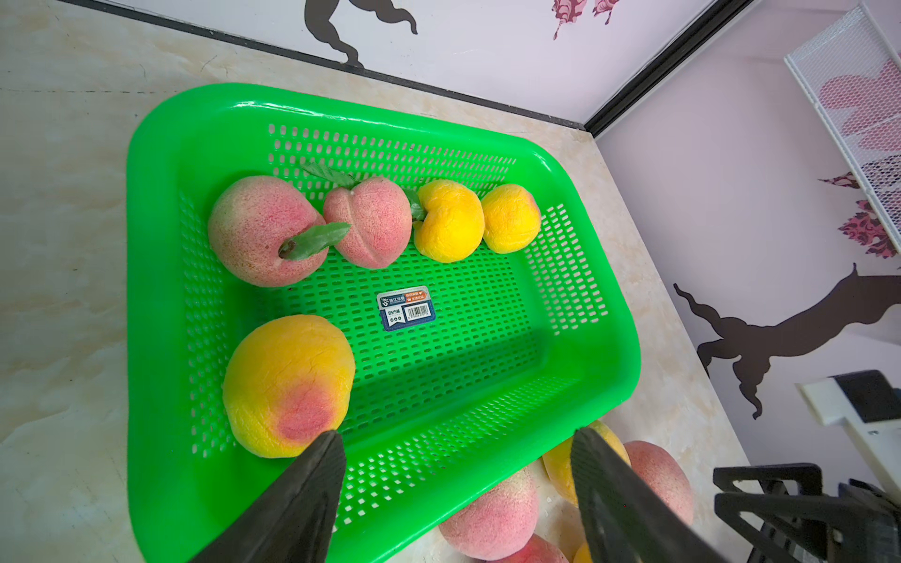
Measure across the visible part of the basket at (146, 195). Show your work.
Real size ~ 37.3 cm
Opposite edges: (127, 323), (634, 323)
Size in the image = 634 - 127 = 507 px
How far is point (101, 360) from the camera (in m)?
0.189
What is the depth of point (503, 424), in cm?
24.5
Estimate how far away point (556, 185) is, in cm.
35.5
